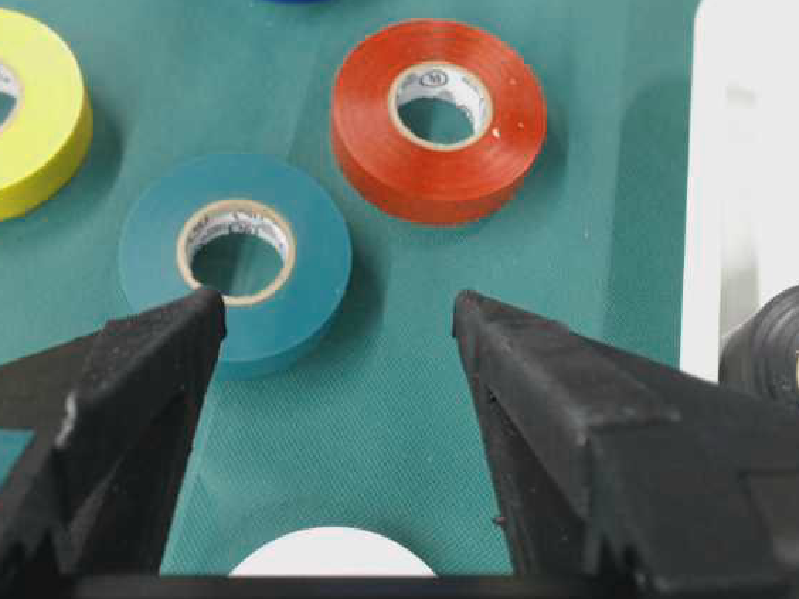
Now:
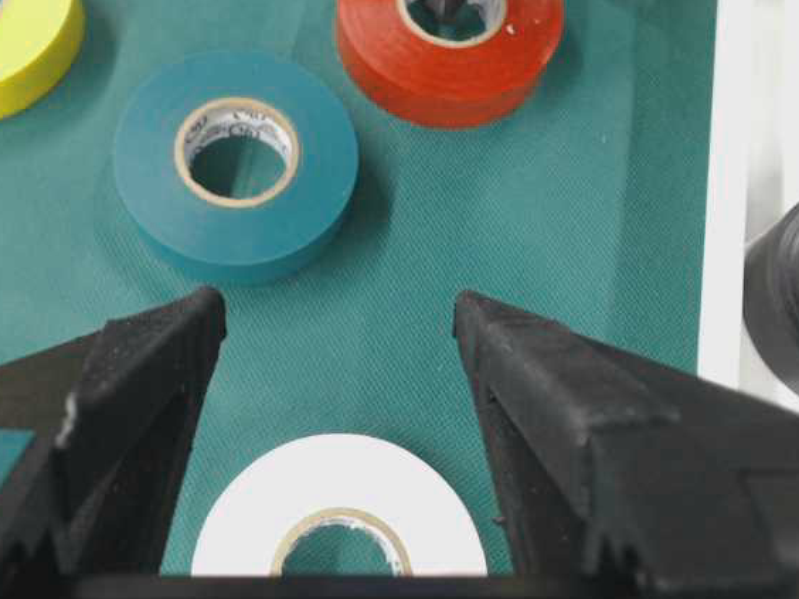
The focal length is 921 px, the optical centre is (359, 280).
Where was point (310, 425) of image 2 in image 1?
[305, 515]
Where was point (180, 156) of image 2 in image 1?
[182, 255]
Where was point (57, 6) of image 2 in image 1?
[69, 108]
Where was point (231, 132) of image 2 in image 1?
[231, 230]
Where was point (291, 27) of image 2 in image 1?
[288, 129]
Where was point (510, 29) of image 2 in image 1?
[496, 132]
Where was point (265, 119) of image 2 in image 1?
[263, 219]
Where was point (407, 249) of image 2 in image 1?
[398, 342]
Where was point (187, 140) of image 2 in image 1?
[189, 240]
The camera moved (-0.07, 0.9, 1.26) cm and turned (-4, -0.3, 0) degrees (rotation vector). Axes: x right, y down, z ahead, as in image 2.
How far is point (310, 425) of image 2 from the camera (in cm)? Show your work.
Same point in image 1: (305, 515)
Lens distortion: small
Without the rotation = (305, 515) rotated by (4, 0.3, 0) degrees = (311, 448)
Disparity in y = 448 - 425 = 23 px
Pixels from centre = 448 - 280 = 168 px
Depth = (focal length · move down - pixels from centre · move ahead) / disparity = (921 · 0.9 - 168 · 1.26) / 23 = (828.9 - 211.68) / 23 = 617.22 / 23 = 26.8 cm
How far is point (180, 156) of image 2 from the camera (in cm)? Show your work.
Same point in image 1: (182, 255)
Lens distortion: small
Without the rotation = (182, 255) rotated by (4, 0.3, 0) degrees = (186, 190)
Disparity in y = 190 - 156 = 34 px
Pixels from centre = 190 - 280 = -90 px
Depth = (focal length · move down - pixels from centre · move ahead) / disparity = (921 · 0.9 - (-90) · 1.26) / 34 = (828.9 - (-113.4)) / 34 = 942.3 / 34 = 27.7 cm
